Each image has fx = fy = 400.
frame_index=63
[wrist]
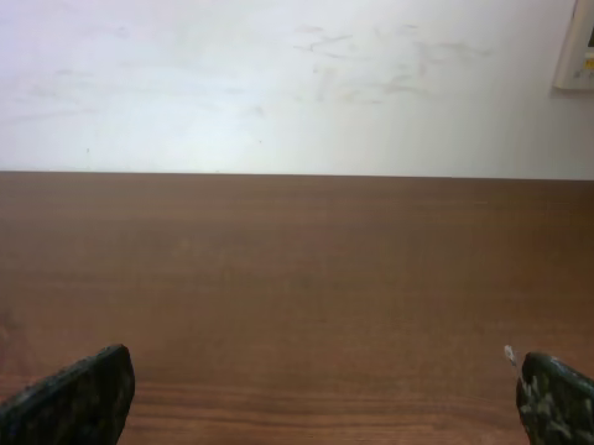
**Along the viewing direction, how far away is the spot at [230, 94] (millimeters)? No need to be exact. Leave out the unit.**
581

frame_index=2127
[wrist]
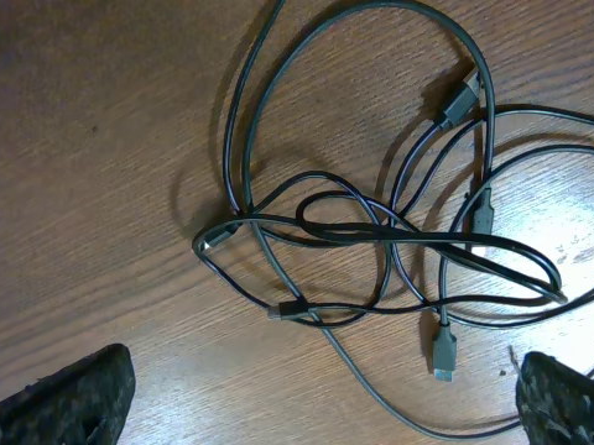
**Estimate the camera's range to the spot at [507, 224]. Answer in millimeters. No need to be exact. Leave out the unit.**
217

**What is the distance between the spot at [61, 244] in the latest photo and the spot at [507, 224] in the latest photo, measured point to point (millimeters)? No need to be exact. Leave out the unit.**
255

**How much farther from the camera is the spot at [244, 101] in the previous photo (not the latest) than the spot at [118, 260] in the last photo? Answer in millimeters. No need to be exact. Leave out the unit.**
343

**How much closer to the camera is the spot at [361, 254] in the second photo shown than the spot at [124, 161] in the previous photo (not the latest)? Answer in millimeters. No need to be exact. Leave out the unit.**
412

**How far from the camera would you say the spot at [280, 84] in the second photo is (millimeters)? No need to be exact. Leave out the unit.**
203

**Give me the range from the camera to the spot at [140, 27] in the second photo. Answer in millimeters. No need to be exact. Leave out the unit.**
200

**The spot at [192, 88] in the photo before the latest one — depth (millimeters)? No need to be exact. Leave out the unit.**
581

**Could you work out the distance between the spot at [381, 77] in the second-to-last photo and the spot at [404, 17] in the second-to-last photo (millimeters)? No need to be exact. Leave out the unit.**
80

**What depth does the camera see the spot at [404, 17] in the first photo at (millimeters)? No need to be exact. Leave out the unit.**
518

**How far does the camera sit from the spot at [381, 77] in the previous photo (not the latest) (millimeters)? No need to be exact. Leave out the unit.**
556

